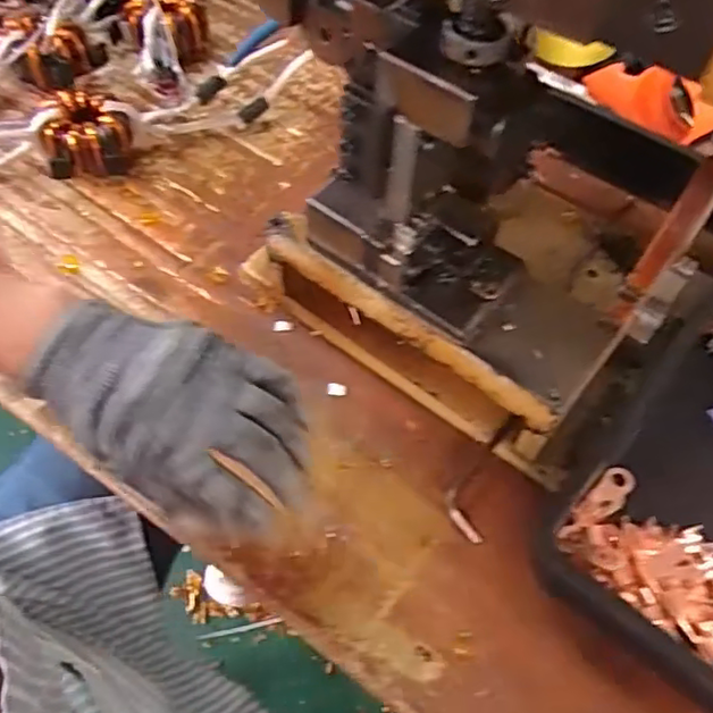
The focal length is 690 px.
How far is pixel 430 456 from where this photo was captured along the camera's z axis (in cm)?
48.6

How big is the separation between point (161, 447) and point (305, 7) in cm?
26.3

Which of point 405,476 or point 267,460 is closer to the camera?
point 267,460

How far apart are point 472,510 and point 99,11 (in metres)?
0.634

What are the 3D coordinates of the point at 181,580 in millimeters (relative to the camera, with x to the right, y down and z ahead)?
(-272, 348, 1074)

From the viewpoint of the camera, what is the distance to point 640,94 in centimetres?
65.4

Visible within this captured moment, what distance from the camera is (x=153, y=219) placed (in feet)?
1.987

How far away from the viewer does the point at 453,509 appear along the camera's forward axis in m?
0.457

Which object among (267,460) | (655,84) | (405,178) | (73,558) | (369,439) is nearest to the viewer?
(267,460)

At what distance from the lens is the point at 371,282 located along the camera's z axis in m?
0.461

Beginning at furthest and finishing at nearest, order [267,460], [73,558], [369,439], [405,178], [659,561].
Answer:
[73,558] > [369,439] > [659,561] > [405,178] > [267,460]

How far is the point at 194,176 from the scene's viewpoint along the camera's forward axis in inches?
25.10

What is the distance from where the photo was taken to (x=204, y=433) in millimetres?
318

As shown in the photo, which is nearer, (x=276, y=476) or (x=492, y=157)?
(x=276, y=476)

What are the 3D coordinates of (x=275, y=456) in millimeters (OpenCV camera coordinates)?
(-39, 49, 337)

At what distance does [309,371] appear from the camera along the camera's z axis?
52.4 centimetres

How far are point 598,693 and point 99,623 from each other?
369mm

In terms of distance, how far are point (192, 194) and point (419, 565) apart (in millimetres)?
384

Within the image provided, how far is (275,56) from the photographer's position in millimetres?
730

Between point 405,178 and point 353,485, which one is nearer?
point 405,178

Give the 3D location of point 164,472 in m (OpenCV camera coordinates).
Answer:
(-0.089, 0.054, 0.320)

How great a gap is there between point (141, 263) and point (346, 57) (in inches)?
10.22

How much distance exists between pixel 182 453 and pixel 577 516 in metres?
0.273
